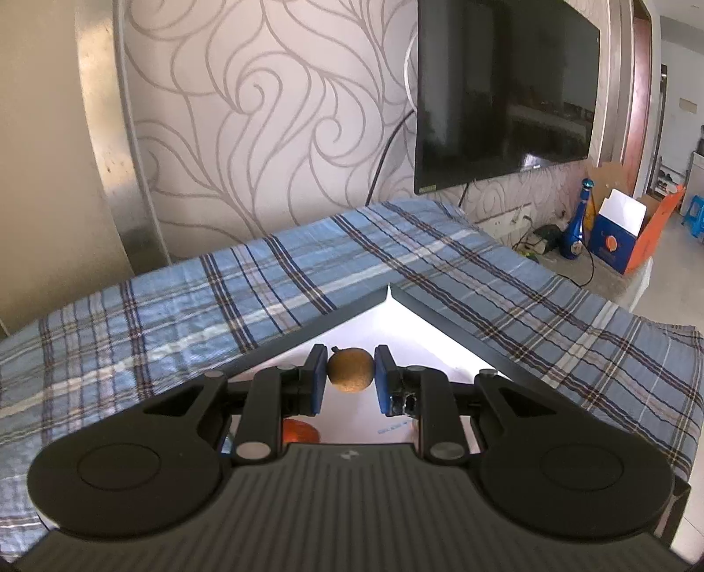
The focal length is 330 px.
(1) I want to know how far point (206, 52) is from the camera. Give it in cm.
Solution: Its depth is about 36.7 cm.
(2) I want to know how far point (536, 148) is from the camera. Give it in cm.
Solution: Its depth is about 76.5 cm.
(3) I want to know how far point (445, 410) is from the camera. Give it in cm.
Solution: Its depth is about 7.7 cm.
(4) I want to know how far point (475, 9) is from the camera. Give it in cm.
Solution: Its depth is about 44.6 cm.
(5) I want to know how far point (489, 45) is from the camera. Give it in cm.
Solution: Its depth is about 50.8 cm.
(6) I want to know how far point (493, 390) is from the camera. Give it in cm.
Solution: Its depth is about 8.0 cm.
